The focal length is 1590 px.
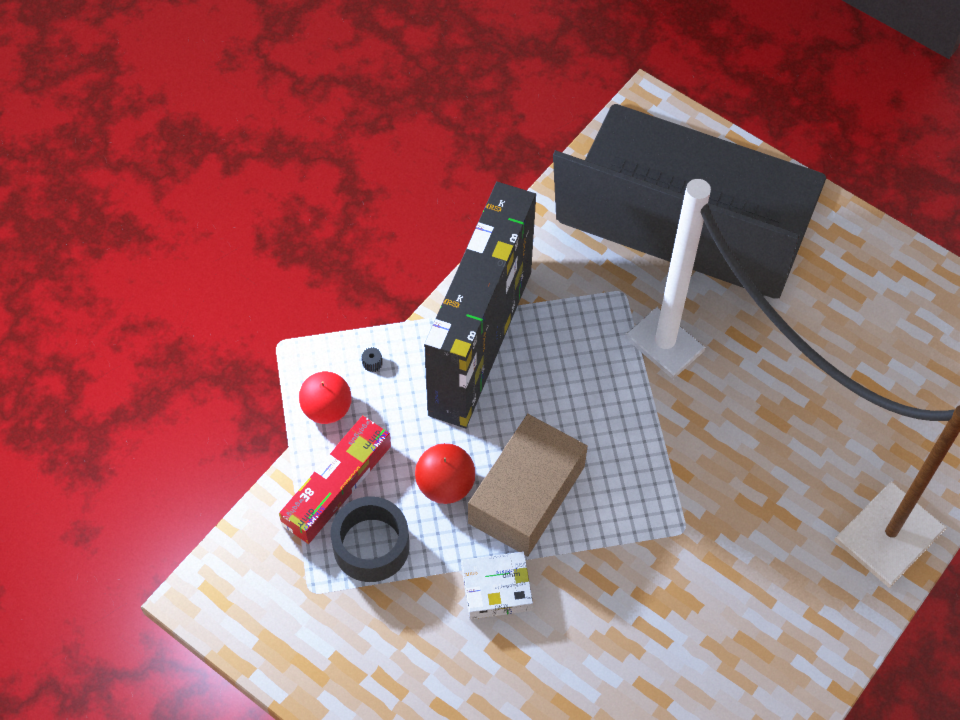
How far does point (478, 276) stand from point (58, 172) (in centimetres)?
138.0

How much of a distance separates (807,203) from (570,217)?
1.170 ft

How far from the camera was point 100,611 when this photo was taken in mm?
2697

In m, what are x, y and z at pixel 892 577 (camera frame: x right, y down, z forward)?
(0.536, 0.283, 2.068)

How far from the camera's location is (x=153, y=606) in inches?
81.01

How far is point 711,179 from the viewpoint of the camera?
237.8 cm

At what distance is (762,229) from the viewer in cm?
209.7

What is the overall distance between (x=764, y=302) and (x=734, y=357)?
0.281 m

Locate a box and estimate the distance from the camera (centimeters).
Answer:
(527, 484), 207.1 centimeters

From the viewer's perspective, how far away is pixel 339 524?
6.768 feet

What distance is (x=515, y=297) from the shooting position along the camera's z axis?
2.239 meters

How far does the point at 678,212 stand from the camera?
7.064ft

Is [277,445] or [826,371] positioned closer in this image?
[826,371]

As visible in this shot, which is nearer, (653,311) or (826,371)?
(826,371)

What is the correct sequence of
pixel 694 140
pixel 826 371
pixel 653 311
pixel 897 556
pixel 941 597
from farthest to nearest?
1. pixel 941 597
2. pixel 694 140
3. pixel 653 311
4. pixel 897 556
5. pixel 826 371

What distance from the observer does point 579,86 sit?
10.674 ft

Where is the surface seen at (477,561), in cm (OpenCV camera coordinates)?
(-0.3, 26.1, 206.1)

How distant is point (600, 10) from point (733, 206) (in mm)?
1128
